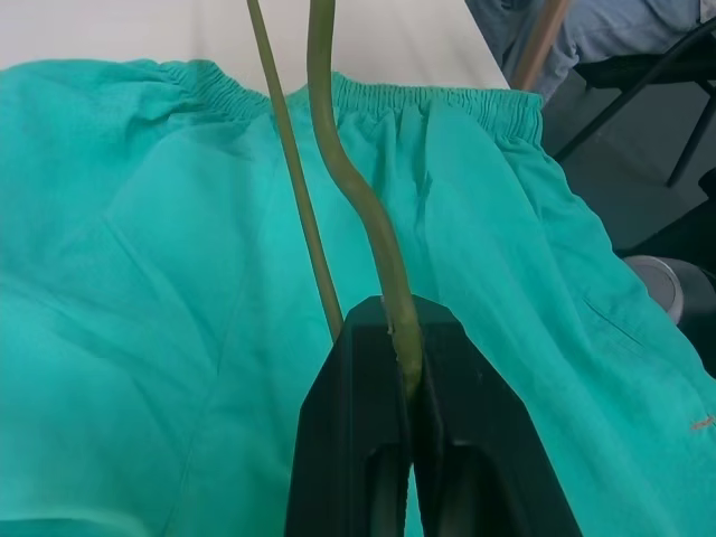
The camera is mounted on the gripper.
Which has the larger depth value, pixel [72, 224] or pixel [457, 58]? Reply in plain English.

Farther: pixel [457, 58]

Which has the larger depth value, pixel [212, 248] or pixel [379, 168]? Reply in plain English.

Farther: pixel [379, 168]

Which has the larger depth value, pixel [387, 73] or pixel [672, 375]? Reply in plain English.

Farther: pixel [387, 73]

how far away is pixel [469, 16] from the camera in this shot
(in millimeters) Reply in plain English.

Approximately 383mm.

Any idea how far pixel [379, 168] is from pixel [469, 16]? (in millimeters) Reply in plain English.

About 248mm.

